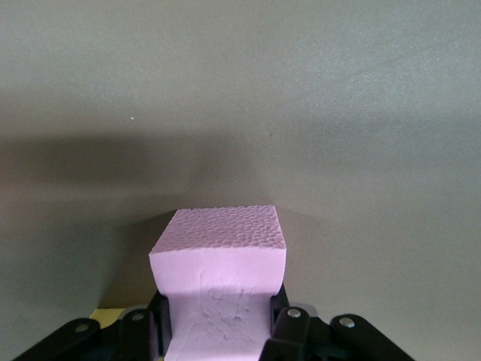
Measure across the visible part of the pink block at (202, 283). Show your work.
Real span ≈ 5.5 cm
Edges: (155, 283), (281, 283)
Apparent span = 281 − 155 = 126 px
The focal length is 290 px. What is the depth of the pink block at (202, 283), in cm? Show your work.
Distance from the camera = focal length × real span ÷ apparent span = 290 × 5.5 ÷ 126 = 12.7 cm
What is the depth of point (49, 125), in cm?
17.2
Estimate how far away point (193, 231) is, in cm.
14.4
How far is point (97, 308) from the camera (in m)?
0.199
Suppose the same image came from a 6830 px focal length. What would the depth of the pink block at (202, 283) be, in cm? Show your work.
Distance from the camera = focal length × real span ÷ apparent span = 6830 × 5.5 ÷ 126 = 298.1 cm
